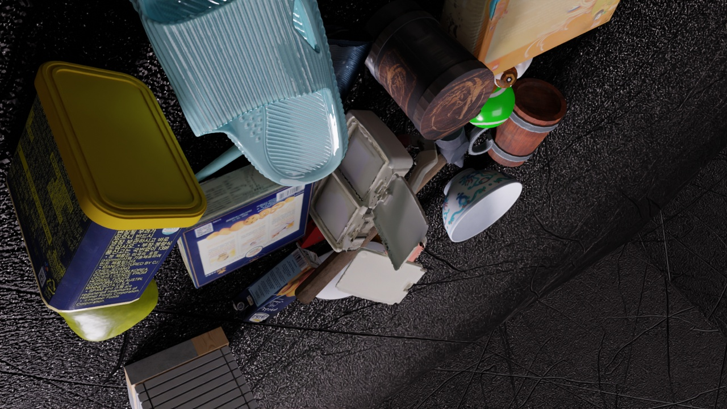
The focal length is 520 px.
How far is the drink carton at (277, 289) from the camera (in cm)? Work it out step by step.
Opposite edges: (242, 316), (318, 256)
Physical size across the line of sight ≈ 14.1 cm
Apparent size = sqrt((318 - 242)^2 + (316 - 256)^2) = 97 px
Distance from the camera = focal length * physical size / apparent size = 520 * 14.1 / 97 = 75.6 cm
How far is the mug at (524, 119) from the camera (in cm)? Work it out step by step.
Opposite edges: (546, 82), (507, 166)
Physical size across the line of sight ≈ 13.3 cm
Apparent size = sqrt((546 - 507)^2 + (166 - 82)^2) = 93 px
Distance from the camera = focal length * physical size / apparent size = 520 * 13.3 / 93 = 74.4 cm
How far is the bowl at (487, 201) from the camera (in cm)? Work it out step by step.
Opposite edges: (443, 191), (521, 191)
Physical size across the line of sight ≈ 13.0 cm
Apparent size = 521 - 443 = 78 px
Distance from the camera = focal length * physical size / apparent size = 520 * 13.0 / 78 = 86.7 cm
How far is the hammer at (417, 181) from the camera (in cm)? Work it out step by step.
Opposite edges: (297, 298), (466, 136)
Physical size across the line of sight ≈ 32.5 cm
Apparent size = sqrt((466 - 297)^2 + (298 - 136)^2) = 234 px
Distance from the camera = focal length * physical size / apparent size = 520 * 32.5 / 234 = 72.2 cm
